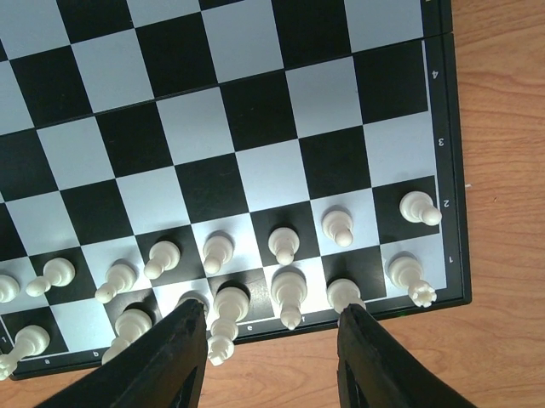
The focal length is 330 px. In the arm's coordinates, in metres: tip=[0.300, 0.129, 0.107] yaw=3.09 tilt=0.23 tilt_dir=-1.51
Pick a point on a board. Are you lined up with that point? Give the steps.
Board: at (180, 122)
Spot straight below the gripper: (282, 229)
Error right in the image ≈ -0.048 m
Error up in the image ≈ 0.054 m
Image right, in the arm's axes = (cos(yaw), sin(yaw)) = (cos(3.09), sin(3.09)) = (-0.999, 0.052)
Image up, in the arm's axes = (-sin(yaw), cos(yaw)) = (-0.052, -0.999)
Move = error right * image right + error up * image up = -0.048 * (-0.999, 0.052) + 0.054 * (-0.052, -0.999) = (0.045, -0.056) m
Target = tip + move = (0.300, 0.129) + (0.045, -0.056) = (0.345, 0.073) m
Distance to move = sqrt(0.045^2 + (-0.056)^2) = 0.072 m
Lined up (within 0.02 m)? 0.072 >= 0.02, so no
